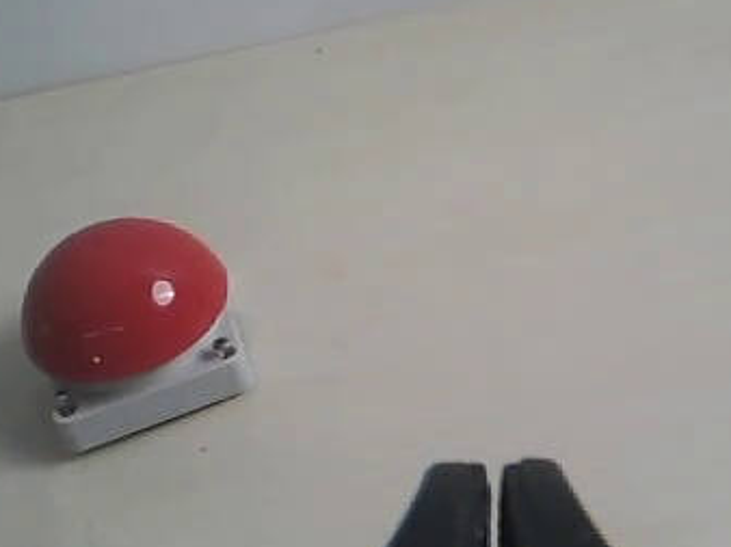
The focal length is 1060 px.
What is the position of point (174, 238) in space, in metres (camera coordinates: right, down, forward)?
(-0.084, -0.015, 0.484)

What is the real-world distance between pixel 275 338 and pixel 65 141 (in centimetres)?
24.6

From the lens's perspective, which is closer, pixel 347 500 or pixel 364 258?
pixel 347 500

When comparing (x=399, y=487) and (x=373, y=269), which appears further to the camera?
(x=373, y=269)

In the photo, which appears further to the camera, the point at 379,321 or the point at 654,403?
the point at 379,321

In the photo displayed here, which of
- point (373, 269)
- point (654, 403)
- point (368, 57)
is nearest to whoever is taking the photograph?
point (654, 403)

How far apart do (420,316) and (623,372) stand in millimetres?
103

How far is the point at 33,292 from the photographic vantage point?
0.475 meters

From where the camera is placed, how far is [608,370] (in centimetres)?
45.0

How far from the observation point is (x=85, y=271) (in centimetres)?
46.4

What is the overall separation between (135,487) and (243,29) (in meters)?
0.346

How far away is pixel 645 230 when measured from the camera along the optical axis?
19.89 inches

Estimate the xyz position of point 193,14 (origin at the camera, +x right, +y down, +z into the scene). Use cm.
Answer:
(-10.9, -16.7, 69.9)

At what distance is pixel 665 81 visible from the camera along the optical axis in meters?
0.587

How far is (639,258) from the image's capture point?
492 mm

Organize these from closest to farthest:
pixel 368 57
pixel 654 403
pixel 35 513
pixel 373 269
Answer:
pixel 654 403, pixel 35 513, pixel 373 269, pixel 368 57

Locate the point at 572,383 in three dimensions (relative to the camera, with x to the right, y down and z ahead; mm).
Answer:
(88, 47, 449)

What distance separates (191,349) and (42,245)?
171 millimetres

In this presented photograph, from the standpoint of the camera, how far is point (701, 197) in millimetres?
511

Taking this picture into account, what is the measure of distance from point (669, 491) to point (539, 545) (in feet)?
1.074

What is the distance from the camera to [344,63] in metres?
0.676

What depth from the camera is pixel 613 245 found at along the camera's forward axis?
50.4 cm

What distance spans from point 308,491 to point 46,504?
0.377ft
